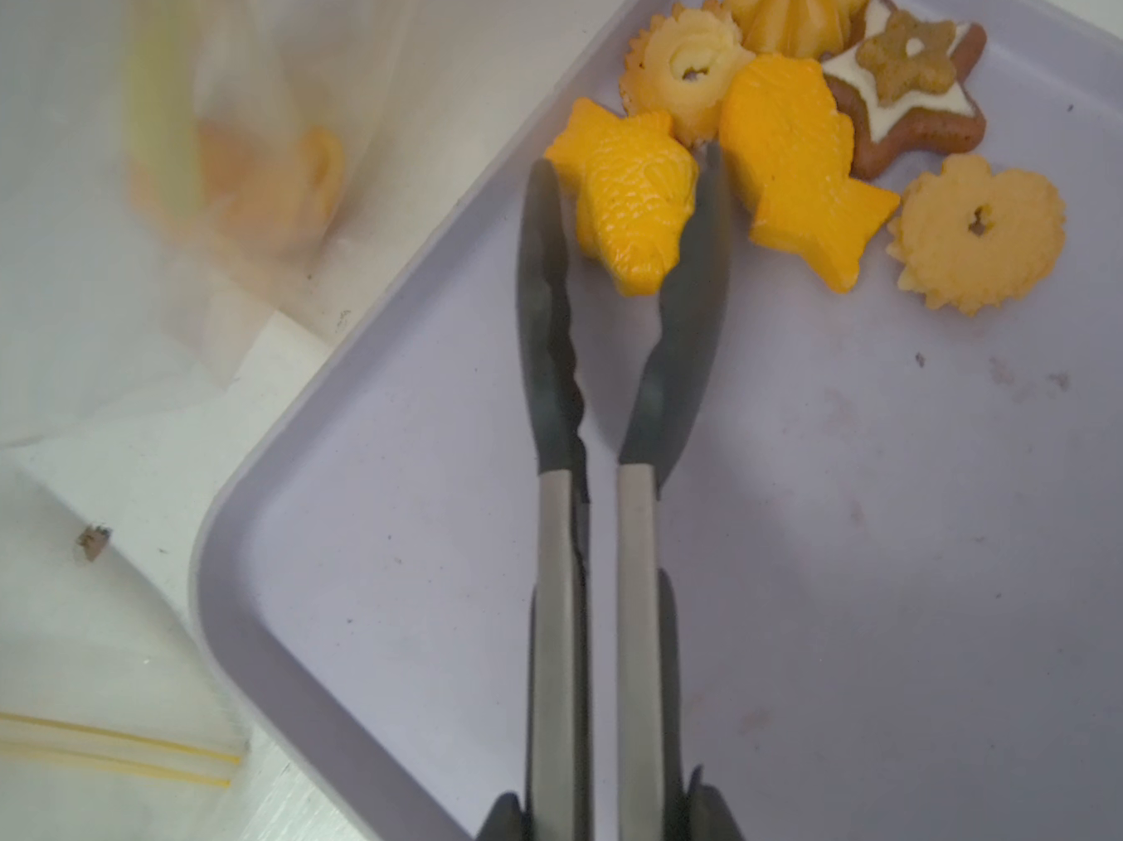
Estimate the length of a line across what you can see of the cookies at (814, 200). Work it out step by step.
Real size ≈ 6.0 cm
Opposite edges: (739, 73), (858, 274)
Apparent size = √((858 − 739)² + (274 − 73)²) = 234 px
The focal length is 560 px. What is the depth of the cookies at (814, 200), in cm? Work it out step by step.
Depth = focal length × real size ÷ apparent size = 560 × 6.0 ÷ 234 = 14.4 cm
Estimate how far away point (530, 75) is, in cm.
18.3
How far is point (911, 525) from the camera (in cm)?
14.4
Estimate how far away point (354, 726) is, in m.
0.146
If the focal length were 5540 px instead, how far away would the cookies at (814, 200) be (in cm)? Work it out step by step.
Depth = focal length × real size ÷ apparent size = 5540 × 6.0 ÷ 234 = 142.1 cm
